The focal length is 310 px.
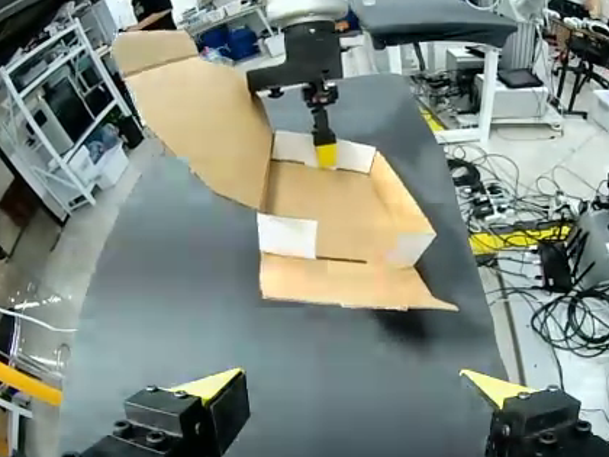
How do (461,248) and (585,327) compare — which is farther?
(585,327)

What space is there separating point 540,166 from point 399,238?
1639mm

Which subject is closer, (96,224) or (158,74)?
(158,74)

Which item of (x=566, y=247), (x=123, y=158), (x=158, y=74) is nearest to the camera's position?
(x=158, y=74)

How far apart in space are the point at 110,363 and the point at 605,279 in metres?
1.369

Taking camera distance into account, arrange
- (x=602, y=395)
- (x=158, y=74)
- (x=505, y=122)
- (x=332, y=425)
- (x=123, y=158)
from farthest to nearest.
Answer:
(x=123, y=158) > (x=505, y=122) > (x=602, y=395) > (x=332, y=425) > (x=158, y=74)

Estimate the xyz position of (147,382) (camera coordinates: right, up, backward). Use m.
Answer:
(-0.222, -0.196, -0.338)

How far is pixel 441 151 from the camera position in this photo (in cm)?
44.6

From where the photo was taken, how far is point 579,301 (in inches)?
28.45

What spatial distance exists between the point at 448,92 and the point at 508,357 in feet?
5.686

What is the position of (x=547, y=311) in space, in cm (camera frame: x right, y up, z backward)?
(81.1, -26.1, -76.5)

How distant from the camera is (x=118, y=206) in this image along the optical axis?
2.298m

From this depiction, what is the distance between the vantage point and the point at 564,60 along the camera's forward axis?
1.261 metres

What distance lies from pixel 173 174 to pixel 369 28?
39.81 inches

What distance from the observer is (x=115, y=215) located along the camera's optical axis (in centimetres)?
223.1

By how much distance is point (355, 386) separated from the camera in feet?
0.880

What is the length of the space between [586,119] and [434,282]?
2.431 m

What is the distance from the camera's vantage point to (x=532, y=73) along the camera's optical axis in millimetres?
1340

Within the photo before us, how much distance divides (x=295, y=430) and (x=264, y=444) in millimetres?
38

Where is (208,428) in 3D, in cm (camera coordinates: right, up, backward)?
(-3.2, -5.9, -7.6)

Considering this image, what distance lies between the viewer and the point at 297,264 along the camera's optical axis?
0.780 ft

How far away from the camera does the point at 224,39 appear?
12.243 ft

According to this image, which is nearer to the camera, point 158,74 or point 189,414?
point 189,414
